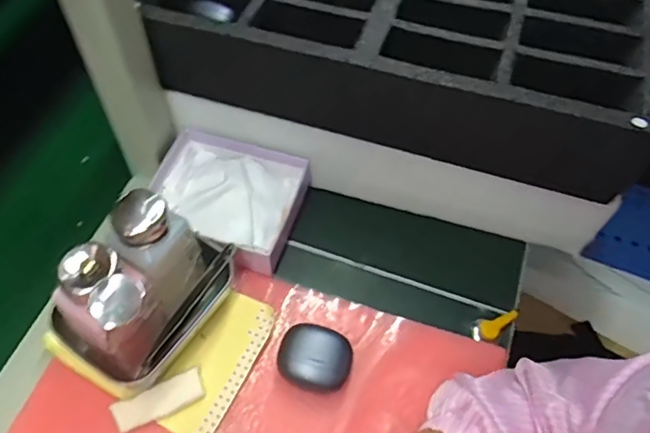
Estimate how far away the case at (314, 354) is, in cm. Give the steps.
Edges: (276, 358), (353, 358)
Physical size ~ 6.0 cm
Size in the image = 353 - 276 = 77 px
Focal length ~ 560 px
Depth = focal length * physical size / size in the image = 560 * 6.0 / 77 = 43.6 cm
